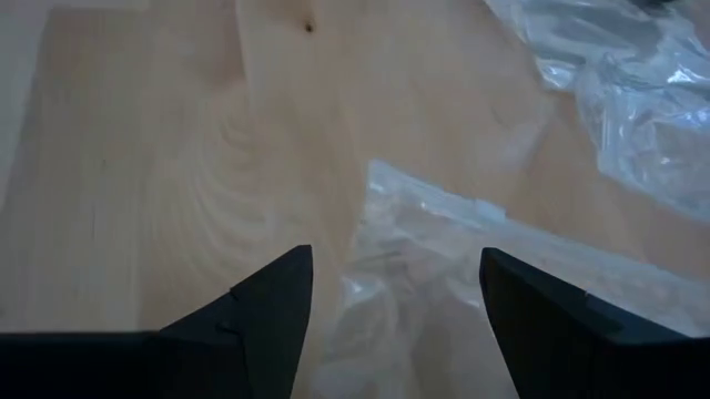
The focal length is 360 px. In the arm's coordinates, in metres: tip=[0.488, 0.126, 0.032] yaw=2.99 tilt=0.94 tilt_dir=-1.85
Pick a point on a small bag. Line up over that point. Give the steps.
Small bag: pixel (422, 276)
Where the gripper would land: (372, 295)
Offset right in the picture ≈ 0.021 m
Offset up in the picture ≈ 0.008 m
Picture right, in the arm's axes = (cos(yaw), sin(yaw)) = (cos(2.99), sin(2.99)) = (-0.989, 0.151)
Picture up, in the arm's axes = (-sin(yaw), cos(yaw)) = (-0.151, -0.989)
Move = offset right * picture right + offset up * picture up = 0.021 * (-0.989, 0.151) + 0.008 * (-0.151, -0.989) = (-0.022, -0.005) m
New position = tip + move = (0.488, 0.126) + (-0.022, -0.005) = (0.466, 0.121) m
Distance to move = sqrt((-0.022)^2 + (-0.005)^2) = 0.023 m
Lined up before moving (within 0.02 m)? 0.023 >= 0.02, so no
